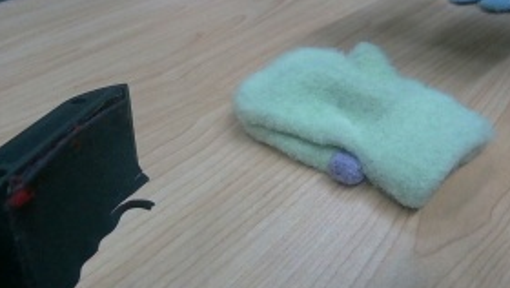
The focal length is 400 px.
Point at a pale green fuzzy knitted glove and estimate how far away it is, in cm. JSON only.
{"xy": [326, 104], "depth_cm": 18.4}
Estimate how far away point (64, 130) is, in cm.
6.8
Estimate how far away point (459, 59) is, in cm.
25.0
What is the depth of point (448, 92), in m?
0.222
